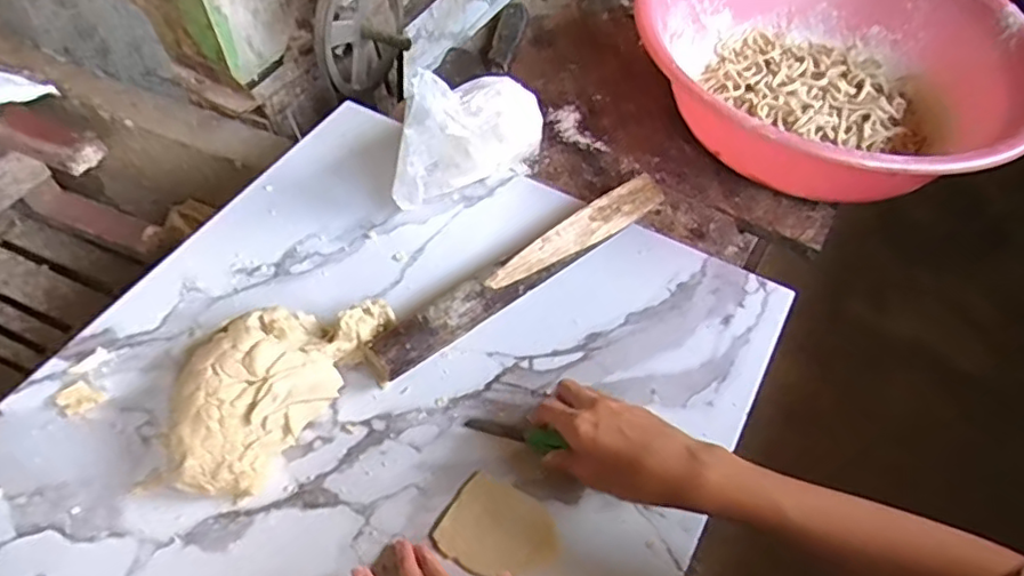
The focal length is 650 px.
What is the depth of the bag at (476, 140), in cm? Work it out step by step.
Edges: (400, 139), (542, 139)
Actual size ~ 12.8 cm
Size in the image = 542 - 400 = 142 px
Distance from the camera = focal length * actual size / size in the image = 650 * 12.8 / 142 = 58.6 cm
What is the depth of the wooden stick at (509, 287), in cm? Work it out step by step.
Edges: (368, 366), (657, 185)
Actual size ~ 29.3 cm
Size in the image = sqrt((657 - 368)**2 + (366 - 185)**2) = 341 px
Distance from the camera = focal length * actual size / size in the image = 650 * 29.3 / 341 = 55.9 cm
